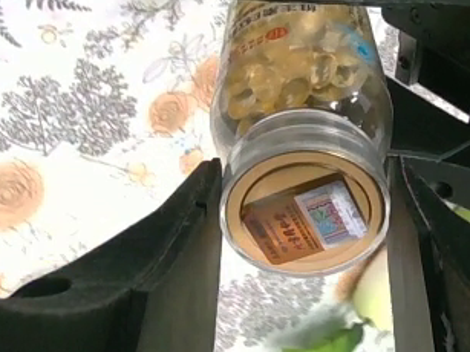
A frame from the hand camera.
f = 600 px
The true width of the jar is 4.7 cm.
